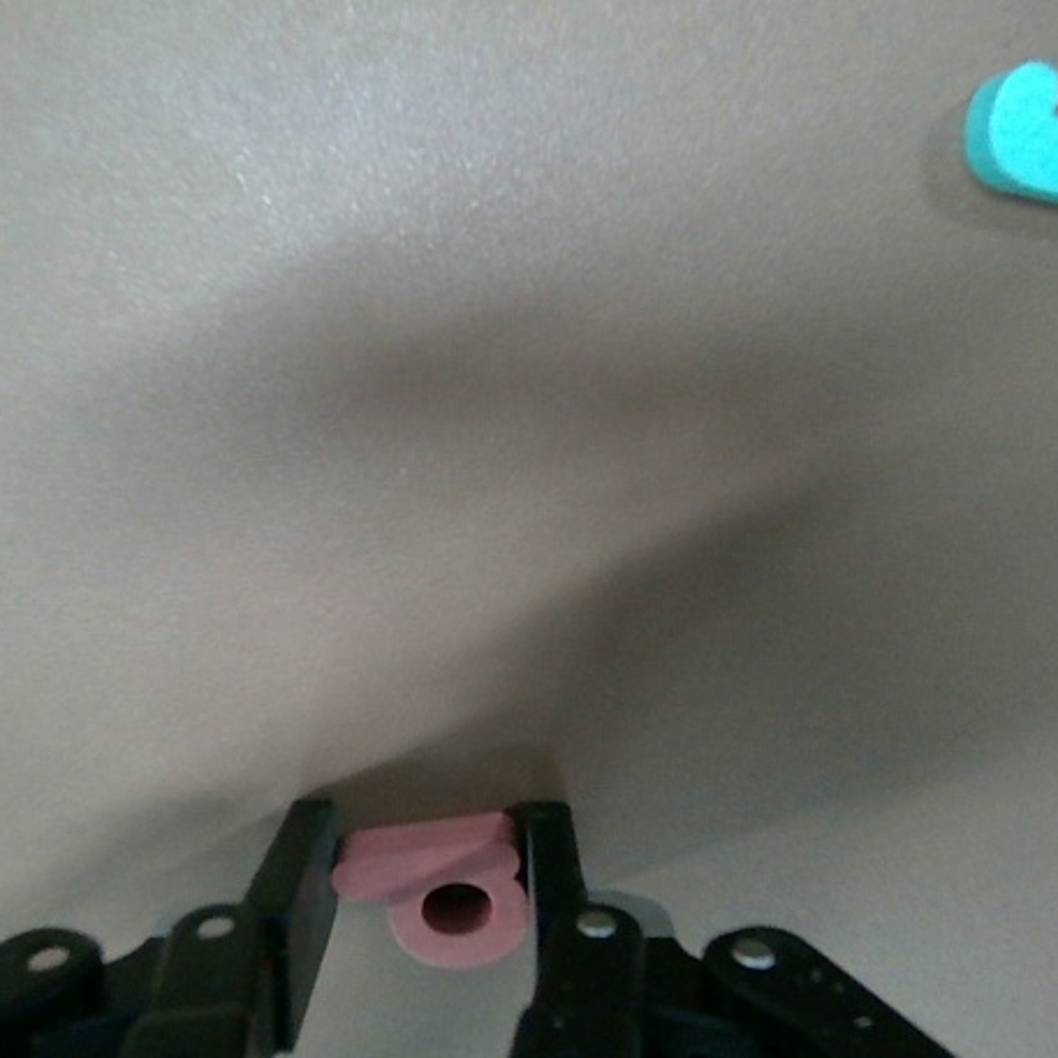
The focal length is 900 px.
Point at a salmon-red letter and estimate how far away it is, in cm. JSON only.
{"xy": [443, 897], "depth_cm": 15.3}
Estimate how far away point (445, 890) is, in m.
0.15
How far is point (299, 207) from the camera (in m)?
0.13
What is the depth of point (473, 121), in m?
0.12
